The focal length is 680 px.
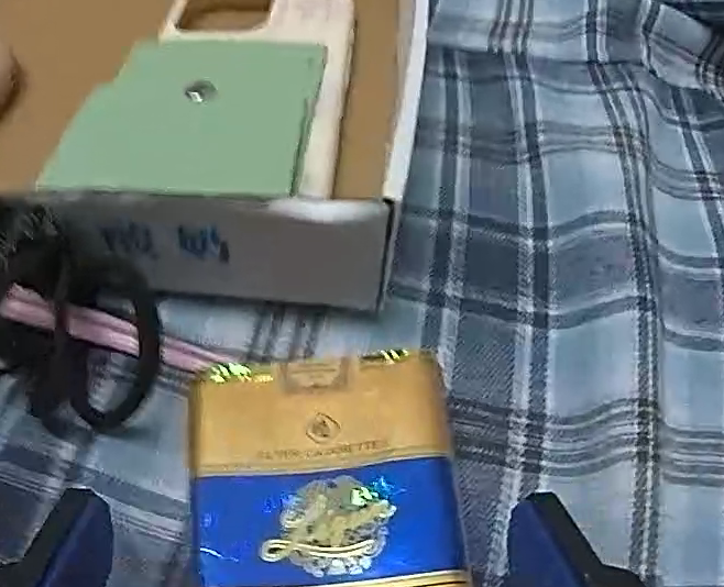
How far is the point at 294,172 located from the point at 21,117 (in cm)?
12.0

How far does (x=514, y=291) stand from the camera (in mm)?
187

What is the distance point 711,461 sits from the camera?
0.517 feet

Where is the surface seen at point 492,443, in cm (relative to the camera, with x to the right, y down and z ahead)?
(3.2, 3.6, 15.9)

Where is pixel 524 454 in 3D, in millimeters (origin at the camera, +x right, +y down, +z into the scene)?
(40, 39, 158)

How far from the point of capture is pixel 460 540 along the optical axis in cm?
12.5

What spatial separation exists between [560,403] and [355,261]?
64mm

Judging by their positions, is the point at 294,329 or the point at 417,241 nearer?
the point at 294,329

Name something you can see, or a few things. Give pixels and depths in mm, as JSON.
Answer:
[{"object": "cream phone case", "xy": [307, 19], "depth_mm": 237}, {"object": "green notebook", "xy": [186, 129], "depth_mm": 186}, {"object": "box", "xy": [406, 52], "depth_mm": 188}, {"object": "blue plaid cloth", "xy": [692, 250], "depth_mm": 200}]

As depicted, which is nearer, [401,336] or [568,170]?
[401,336]

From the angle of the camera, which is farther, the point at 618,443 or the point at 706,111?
the point at 706,111

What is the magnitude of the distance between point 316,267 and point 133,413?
54mm

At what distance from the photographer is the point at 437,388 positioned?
5.81 inches

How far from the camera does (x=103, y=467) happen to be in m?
0.14

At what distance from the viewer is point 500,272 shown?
191 millimetres

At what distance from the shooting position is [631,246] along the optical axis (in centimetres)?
18.0

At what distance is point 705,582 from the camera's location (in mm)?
138

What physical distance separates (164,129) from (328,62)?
66mm
